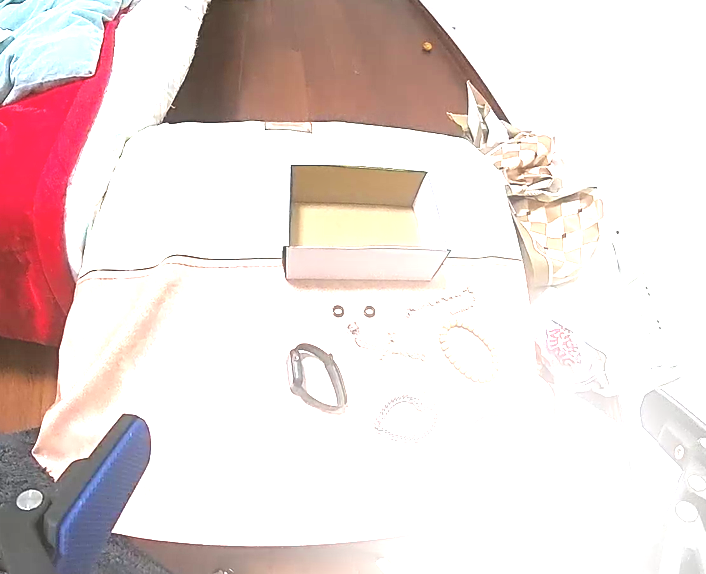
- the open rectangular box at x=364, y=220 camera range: 50 centimeters
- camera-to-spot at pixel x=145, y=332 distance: 38 centimeters
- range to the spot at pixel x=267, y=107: 126 centimeters
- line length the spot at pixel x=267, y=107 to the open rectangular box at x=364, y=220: 99 centimeters
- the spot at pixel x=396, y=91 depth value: 141 centimeters
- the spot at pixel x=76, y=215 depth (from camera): 42 centimeters
